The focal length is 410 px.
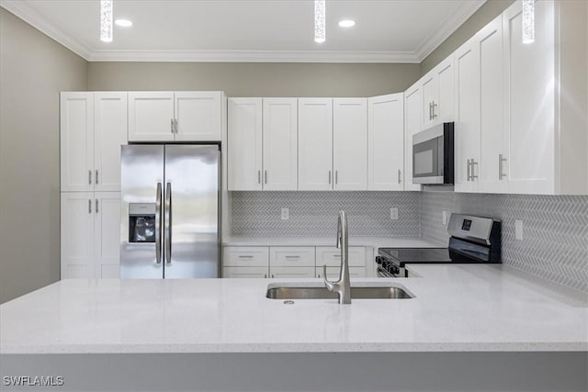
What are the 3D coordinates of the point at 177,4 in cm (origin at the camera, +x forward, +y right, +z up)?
(308, -87, 144)

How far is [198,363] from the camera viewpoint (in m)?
1.48

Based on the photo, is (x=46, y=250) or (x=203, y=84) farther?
(x=203, y=84)

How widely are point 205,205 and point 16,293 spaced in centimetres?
157

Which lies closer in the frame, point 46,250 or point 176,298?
point 176,298

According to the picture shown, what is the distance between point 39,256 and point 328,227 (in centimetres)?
266

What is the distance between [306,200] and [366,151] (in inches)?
32.5

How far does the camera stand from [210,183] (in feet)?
11.5

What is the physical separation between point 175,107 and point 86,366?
2.70 m

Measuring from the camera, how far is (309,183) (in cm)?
396

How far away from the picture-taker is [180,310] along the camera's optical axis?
5.23 feet

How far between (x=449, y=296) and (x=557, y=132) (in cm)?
79

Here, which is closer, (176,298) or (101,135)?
(176,298)

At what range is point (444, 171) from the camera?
2582 millimetres

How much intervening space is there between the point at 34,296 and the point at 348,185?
2798 mm

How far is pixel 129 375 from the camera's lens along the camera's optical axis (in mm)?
1484

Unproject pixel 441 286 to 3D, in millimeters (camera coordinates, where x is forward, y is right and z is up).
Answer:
(1972, 710, -438)

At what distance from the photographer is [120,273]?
3562mm

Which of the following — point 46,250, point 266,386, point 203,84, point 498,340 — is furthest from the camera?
point 203,84

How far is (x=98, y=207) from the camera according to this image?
3.77m

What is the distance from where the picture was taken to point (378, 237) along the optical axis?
14.0 ft

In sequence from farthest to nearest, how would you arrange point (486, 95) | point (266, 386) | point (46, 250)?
point (46, 250)
point (486, 95)
point (266, 386)

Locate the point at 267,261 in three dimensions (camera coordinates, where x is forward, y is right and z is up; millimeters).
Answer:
(3734, -239, -595)
